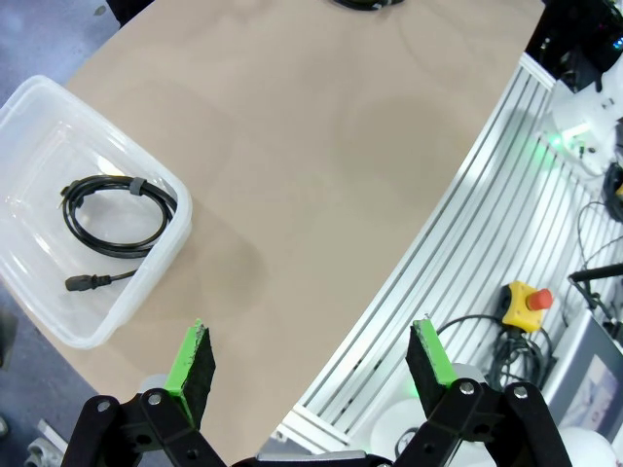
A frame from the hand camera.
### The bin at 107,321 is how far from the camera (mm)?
298 mm.

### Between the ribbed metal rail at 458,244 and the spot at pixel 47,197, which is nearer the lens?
The spot at pixel 47,197.

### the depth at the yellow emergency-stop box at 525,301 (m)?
0.553 m.

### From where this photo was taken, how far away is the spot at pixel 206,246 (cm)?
43.3 cm.

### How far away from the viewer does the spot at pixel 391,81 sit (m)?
0.499 m.

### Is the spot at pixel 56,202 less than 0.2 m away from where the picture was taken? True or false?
False.

